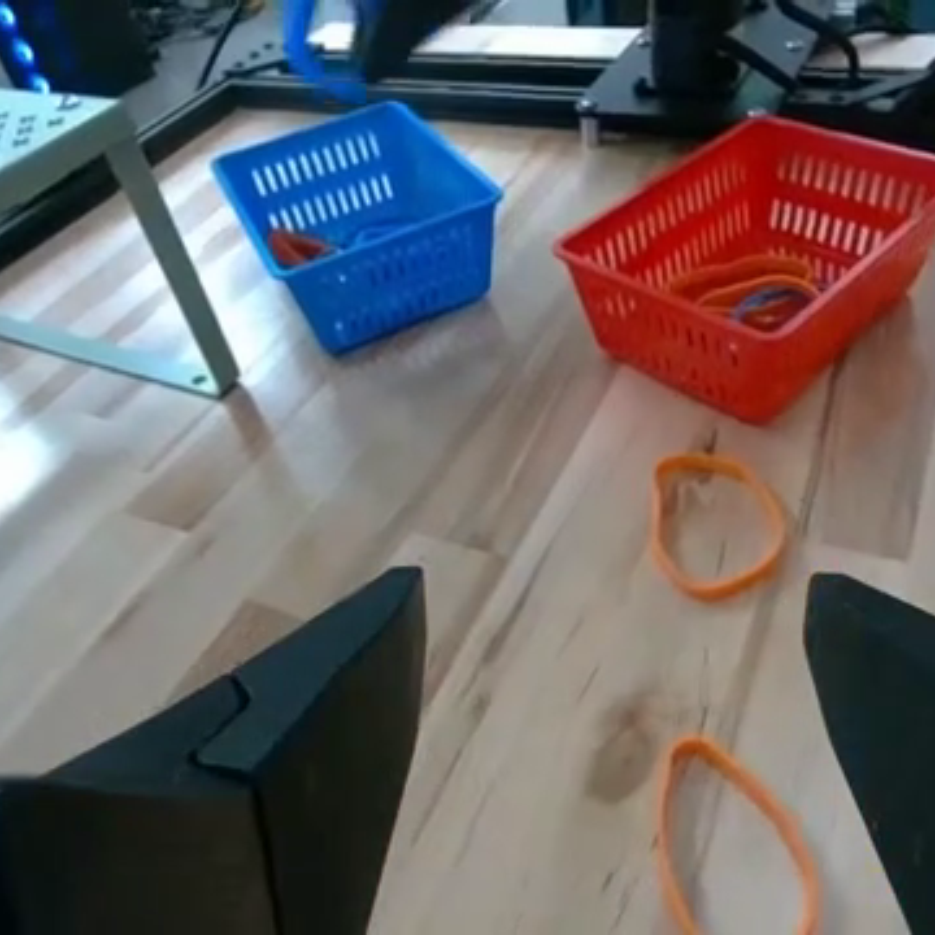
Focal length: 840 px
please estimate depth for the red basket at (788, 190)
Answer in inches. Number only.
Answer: 16.5
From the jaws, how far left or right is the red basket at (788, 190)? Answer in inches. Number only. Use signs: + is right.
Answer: 4.5
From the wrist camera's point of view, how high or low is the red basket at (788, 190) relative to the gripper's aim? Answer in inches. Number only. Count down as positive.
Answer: -1.8
